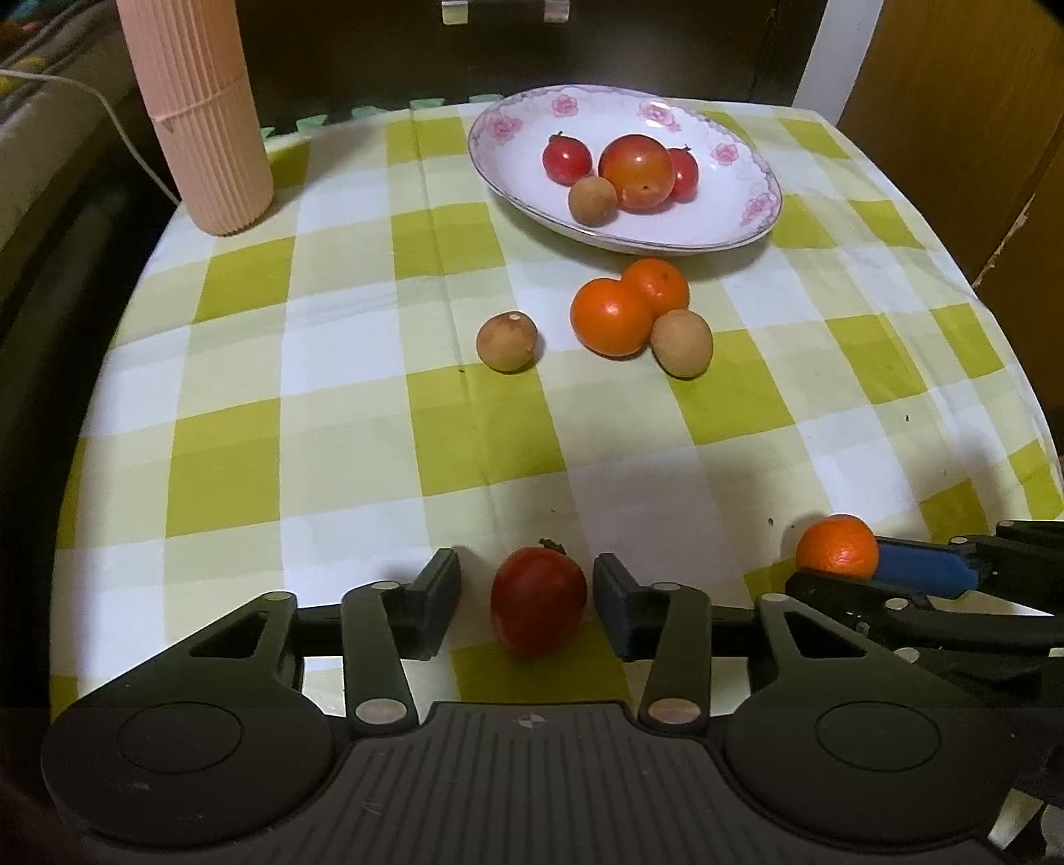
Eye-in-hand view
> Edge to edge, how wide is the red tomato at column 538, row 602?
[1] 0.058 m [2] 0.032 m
2
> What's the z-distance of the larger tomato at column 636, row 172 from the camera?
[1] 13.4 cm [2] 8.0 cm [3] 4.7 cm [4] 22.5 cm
4
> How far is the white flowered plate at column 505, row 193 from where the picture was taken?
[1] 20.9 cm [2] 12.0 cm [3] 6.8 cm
1
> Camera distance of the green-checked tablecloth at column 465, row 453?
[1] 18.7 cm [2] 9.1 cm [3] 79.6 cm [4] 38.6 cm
1
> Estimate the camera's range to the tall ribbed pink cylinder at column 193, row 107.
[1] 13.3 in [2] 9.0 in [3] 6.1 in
3
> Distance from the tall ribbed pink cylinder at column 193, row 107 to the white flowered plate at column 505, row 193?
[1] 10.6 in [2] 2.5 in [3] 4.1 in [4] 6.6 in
4
